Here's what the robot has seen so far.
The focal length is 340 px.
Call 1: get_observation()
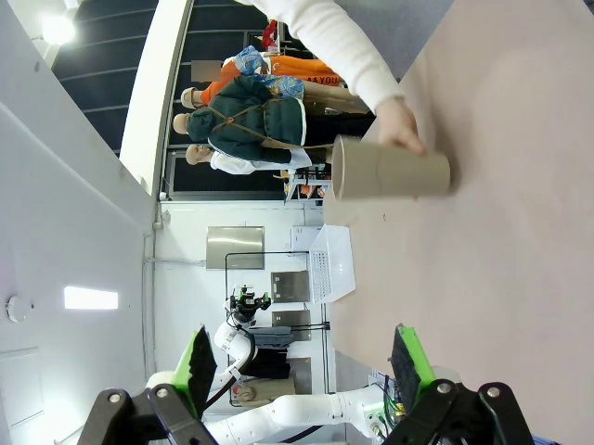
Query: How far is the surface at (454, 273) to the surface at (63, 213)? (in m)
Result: Approx. 2.46 m.
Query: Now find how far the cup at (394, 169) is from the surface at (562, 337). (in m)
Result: Approx. 0.30 m.
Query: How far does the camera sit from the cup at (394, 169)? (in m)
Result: Approx. 0.43 m.
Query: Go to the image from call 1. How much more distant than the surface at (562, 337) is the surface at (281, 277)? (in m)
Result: Approx. 4.03 m.
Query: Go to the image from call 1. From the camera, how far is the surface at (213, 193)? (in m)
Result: Approx. 4.42 m.
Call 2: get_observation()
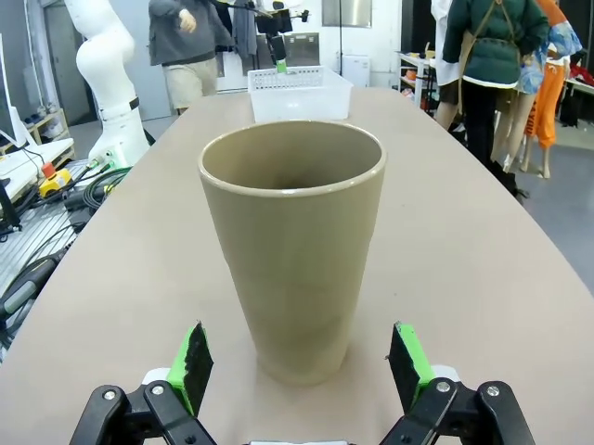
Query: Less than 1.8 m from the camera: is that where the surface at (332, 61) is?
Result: Nope.
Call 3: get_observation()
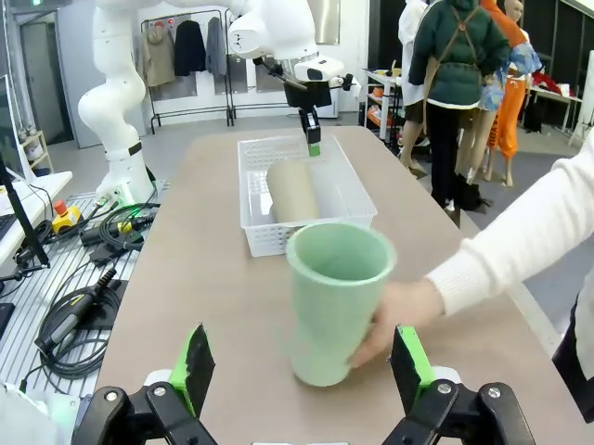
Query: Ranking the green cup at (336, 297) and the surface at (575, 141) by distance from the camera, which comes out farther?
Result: The surface at (575, 141).
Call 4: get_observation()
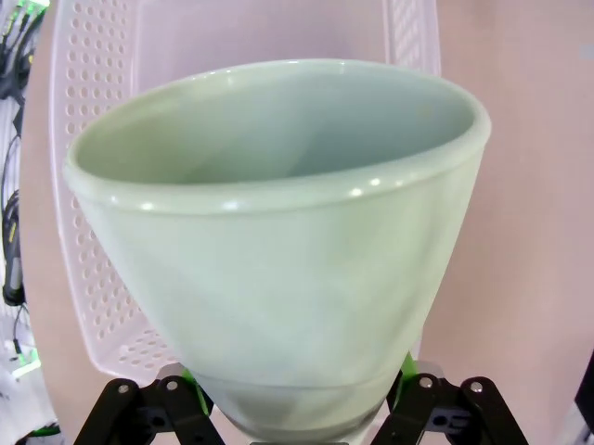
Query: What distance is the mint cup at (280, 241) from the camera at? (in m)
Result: Approx. 0.05 m.
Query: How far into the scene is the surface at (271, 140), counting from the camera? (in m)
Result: Approx. 0.12 m.
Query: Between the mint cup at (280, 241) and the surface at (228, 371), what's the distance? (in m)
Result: Approx. 0.04 m.
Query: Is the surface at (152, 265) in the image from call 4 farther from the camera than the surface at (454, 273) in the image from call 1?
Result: Nope.
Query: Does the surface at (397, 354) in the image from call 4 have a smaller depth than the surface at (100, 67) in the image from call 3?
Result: Yep.
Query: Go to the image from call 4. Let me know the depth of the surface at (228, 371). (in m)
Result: Approx. 0.08 m.
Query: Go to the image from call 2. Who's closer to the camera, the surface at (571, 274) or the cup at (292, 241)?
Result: The cup at (292, 241).
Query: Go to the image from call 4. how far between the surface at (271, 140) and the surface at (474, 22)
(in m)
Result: Approx. 0.19 m.
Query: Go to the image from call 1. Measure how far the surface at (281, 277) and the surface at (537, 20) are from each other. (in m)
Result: Approx. 4.14 m.
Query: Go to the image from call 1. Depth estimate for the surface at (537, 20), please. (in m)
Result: Approx. 0.24 m.
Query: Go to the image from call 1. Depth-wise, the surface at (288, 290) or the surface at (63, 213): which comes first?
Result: The surface at (63, 213).
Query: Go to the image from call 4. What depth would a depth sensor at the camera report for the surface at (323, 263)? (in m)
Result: Approx. 0.05 m.
